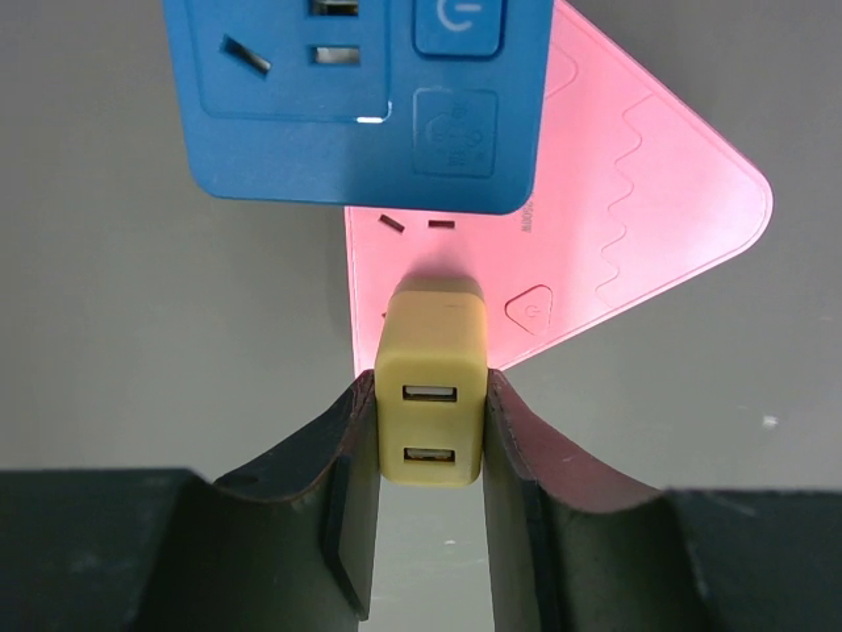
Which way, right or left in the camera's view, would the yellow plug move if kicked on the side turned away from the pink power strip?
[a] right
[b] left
[a]
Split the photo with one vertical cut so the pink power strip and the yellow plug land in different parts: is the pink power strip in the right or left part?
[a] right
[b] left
[a]
